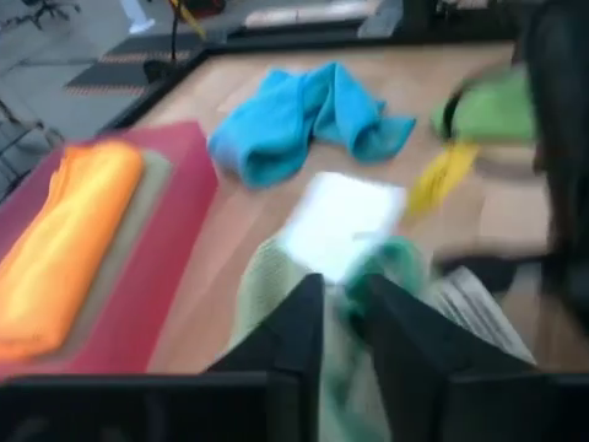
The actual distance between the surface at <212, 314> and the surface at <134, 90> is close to 306 cm.
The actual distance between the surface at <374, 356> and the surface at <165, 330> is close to 26 cm.
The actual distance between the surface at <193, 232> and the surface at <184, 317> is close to 8 cm.
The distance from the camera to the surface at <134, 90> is 297 cm.
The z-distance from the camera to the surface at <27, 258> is 30 cm.
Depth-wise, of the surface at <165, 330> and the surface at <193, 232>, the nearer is the surface at <165, 330>.
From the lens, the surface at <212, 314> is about 31 cm away.
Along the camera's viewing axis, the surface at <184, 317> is 32 cm out.
